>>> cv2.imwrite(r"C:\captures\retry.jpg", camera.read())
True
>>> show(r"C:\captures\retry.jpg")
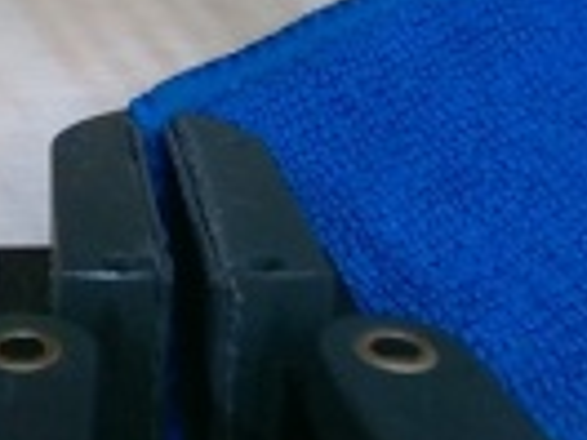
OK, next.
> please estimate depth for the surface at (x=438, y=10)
12.1 cm, roughly.
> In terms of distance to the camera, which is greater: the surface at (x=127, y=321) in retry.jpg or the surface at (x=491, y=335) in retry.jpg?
The surface at (x=491, y=335) in retry.jpg is farther.
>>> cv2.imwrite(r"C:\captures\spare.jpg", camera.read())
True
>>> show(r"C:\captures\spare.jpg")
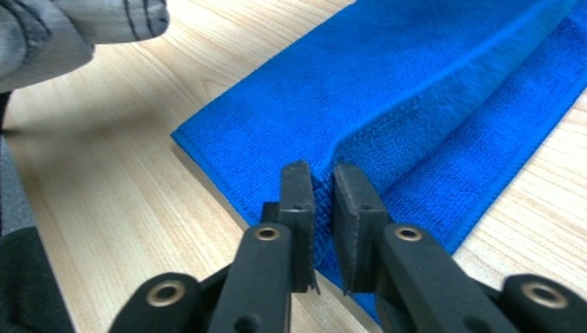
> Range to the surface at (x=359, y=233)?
7.3 cm, roughly.
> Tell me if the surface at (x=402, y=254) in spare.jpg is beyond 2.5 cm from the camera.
yes
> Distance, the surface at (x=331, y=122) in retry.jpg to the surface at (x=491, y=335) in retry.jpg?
Roughly 2.7 cm.
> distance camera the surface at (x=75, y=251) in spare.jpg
It's 15.2 cm away.
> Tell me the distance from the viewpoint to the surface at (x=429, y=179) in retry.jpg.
Maybe 10.6 cm.
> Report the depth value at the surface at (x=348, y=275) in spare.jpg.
Close to 7.7 cm.
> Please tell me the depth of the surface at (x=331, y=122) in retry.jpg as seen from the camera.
Its depth is about 10.9 cm.
